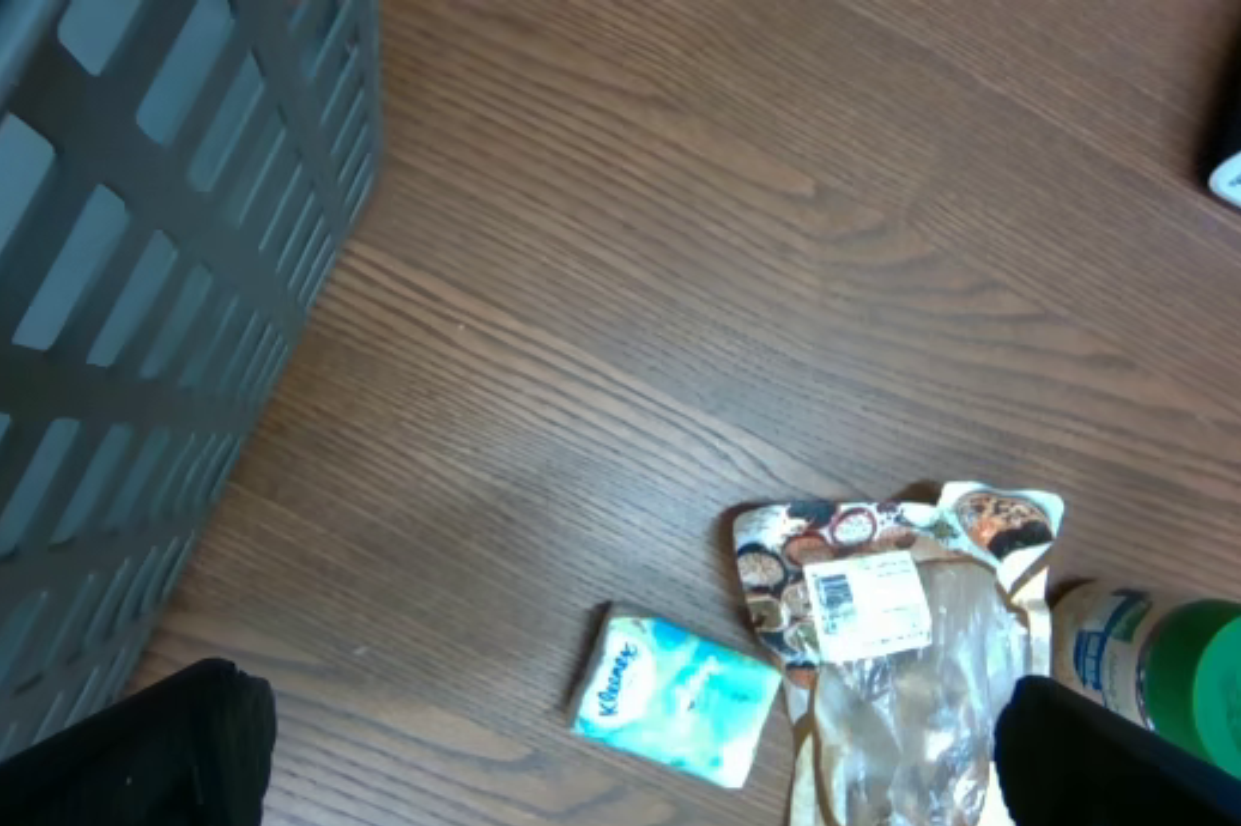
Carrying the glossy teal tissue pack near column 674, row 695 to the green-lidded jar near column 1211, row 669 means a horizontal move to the right in the frame.
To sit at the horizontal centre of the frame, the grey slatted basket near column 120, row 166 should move right.
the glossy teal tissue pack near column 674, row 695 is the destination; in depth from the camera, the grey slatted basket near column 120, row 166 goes farther
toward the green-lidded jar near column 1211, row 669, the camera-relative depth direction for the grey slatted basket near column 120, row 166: farther
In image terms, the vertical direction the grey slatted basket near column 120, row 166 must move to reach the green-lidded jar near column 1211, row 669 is down.
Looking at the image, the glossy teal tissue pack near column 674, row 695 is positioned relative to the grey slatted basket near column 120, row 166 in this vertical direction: down.
